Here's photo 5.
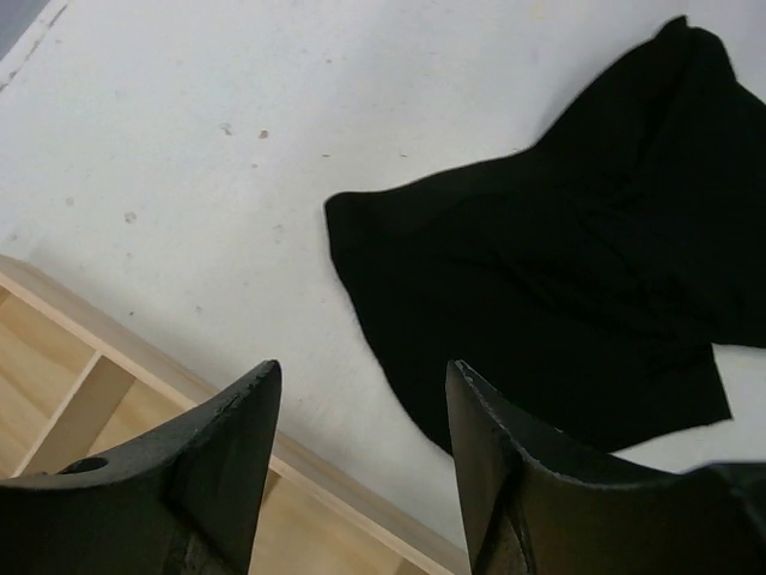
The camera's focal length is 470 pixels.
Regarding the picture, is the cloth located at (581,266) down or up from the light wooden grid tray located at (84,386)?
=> up
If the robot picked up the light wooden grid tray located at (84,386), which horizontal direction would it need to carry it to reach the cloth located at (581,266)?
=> right
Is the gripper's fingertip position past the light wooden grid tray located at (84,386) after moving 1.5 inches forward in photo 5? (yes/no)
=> no
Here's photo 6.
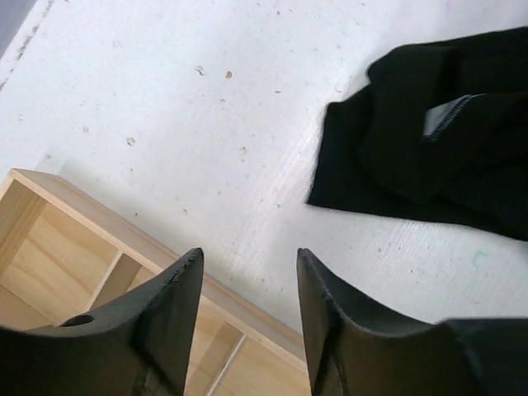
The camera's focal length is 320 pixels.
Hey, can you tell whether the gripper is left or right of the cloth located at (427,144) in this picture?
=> left
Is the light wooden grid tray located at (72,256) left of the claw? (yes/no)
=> yes
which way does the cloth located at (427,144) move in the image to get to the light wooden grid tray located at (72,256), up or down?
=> down
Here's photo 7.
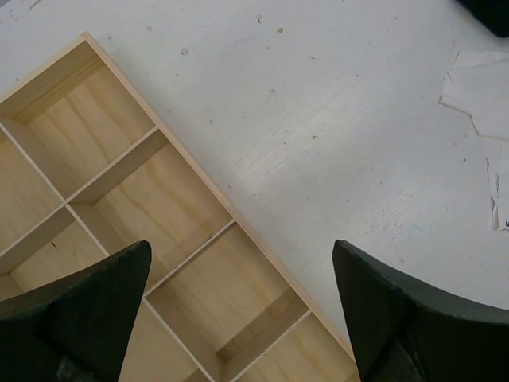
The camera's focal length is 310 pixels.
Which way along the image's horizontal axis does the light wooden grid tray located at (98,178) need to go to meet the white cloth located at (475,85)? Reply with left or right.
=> right
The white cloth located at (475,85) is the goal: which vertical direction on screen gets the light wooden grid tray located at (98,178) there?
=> up
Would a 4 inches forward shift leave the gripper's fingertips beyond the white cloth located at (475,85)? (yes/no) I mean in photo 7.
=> no
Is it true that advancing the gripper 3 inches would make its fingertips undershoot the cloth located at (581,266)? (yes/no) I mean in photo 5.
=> yes
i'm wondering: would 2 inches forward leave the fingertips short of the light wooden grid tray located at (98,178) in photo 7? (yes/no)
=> yes
